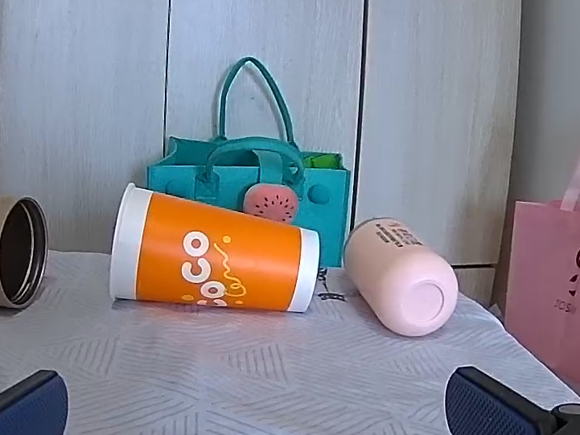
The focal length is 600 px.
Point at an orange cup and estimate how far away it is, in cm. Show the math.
Position in the image: (215, 263)
Endpoints: (113, 240), (316, 276)
Span in the image = √((316 - 113)² + (276 - 240)²) = 206 px
Real span ≈ 13.5 cm
Depth = focal length × real span / span in the image = 600 × 13.5 / 206 = 39.3 cm
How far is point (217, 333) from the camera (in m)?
0.378
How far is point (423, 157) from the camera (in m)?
1.116
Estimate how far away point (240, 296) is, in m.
0.399
